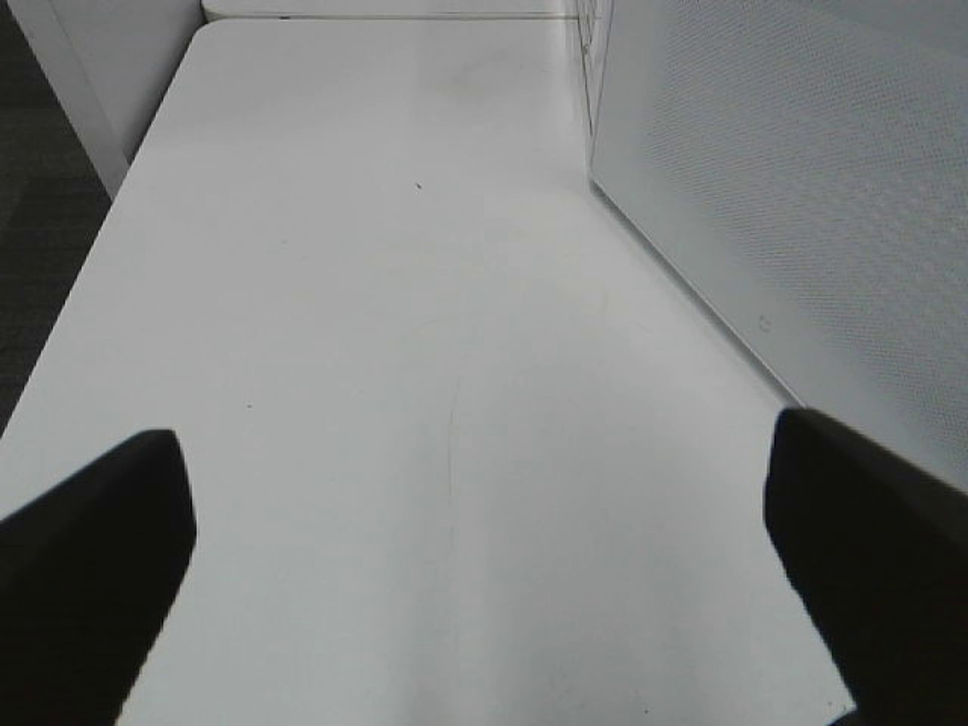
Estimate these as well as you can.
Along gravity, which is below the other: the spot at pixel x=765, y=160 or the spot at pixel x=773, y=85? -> the spot at pixel x=765, y=160
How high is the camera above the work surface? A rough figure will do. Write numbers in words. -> fourteen inches
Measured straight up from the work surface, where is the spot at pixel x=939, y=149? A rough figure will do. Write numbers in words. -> seven inches
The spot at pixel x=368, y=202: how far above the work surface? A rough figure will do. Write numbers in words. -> zero inches
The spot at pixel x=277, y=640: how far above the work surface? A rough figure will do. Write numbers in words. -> zero inches
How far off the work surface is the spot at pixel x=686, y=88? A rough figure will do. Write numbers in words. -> five inches
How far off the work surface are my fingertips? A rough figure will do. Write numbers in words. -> nine inches
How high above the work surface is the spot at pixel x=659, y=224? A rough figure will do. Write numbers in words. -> one inch
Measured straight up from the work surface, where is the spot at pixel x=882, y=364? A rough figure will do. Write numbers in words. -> three inches
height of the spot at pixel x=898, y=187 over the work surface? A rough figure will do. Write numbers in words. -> six inches
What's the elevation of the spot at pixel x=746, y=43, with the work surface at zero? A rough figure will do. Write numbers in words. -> six inches
